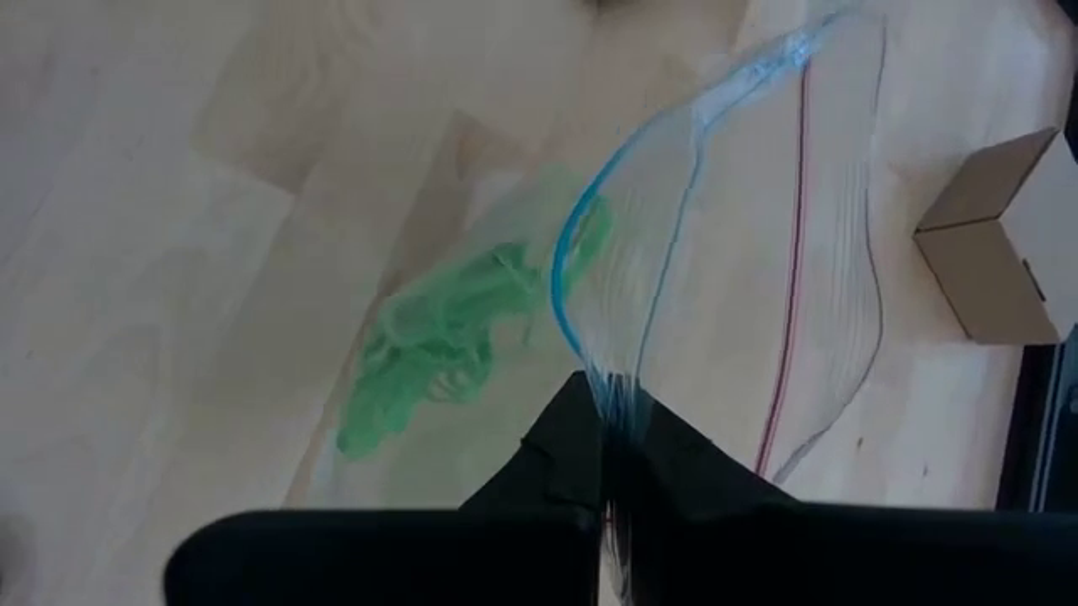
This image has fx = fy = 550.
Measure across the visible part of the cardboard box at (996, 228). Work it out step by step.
Real size ~ 14.0 cm
Opposite edges: (996, 145), (996, 342)
Apparent size = 342 - 145 = 197 px
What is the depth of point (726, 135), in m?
0.31
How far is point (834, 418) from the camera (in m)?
0.34
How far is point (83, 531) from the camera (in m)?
0.18
